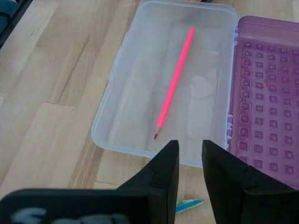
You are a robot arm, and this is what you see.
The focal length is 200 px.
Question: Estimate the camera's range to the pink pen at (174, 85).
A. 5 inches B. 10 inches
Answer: B

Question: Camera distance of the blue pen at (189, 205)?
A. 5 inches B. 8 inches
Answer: B

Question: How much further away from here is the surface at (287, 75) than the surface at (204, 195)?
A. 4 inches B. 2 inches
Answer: B

